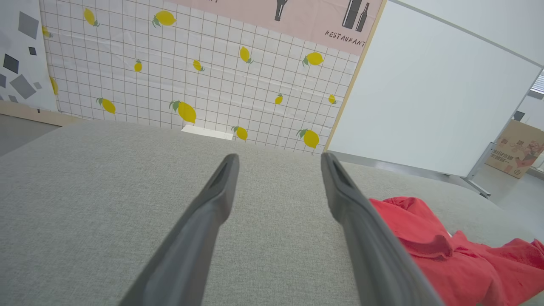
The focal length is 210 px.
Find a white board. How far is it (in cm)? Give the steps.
Pixel: (443, 84)
Opposite edges: (410, 166), (465, 33)
Apparent size = sqrt((465 - 410)^2 + (166 - 33)^2) = 144 px
Real size ≈ 74.0 cm
Depth = focal length * real size / apparent size = 210 * 74.0 / 144 = 107.9 cm
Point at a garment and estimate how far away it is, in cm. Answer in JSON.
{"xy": [477, 273], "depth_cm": 19.3}
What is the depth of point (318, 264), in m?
0.24
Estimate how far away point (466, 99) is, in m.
1.08
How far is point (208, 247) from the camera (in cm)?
7.0
